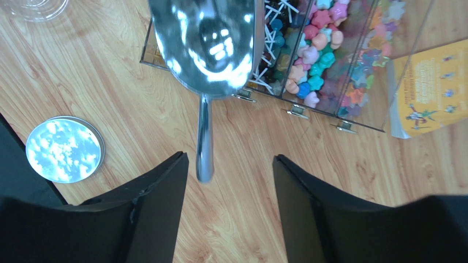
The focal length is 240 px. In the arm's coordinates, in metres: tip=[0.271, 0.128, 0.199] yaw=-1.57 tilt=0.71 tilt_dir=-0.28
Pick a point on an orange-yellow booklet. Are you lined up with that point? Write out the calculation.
Orange-yellow booklet: at (429, 102)
Where the gripper would land if lowered vertically: (200, 116)
Gap right in the picture ≈ 0.373 m
Gap up in the picture ≈ 0.011 m
Picture right, in the arm's axes = (cos(yaw), sin(yaw)) = (cos(-1.57), sin(-1.57)) = (0.001, -1.000)
Picture up, in the arm's axes = (-sin(yaw), cos(yaw)) = (1.000, 0.001)
Move = gap right × picture right + gap up × picture up = 0.373 × (0.001, -1.000) + 0.011 × (1.000, 0.001) = (0.011, -0.373) m
New position = tip + move = (0.271, 0.128) + (0.011, -0.373) = (0.282, -0.245) m
Distance to move = √(0.011² + (-0.373)²) = 0.373 m
Lined up (within 0.02 m)? 0.373 ≥ 0.02, so no
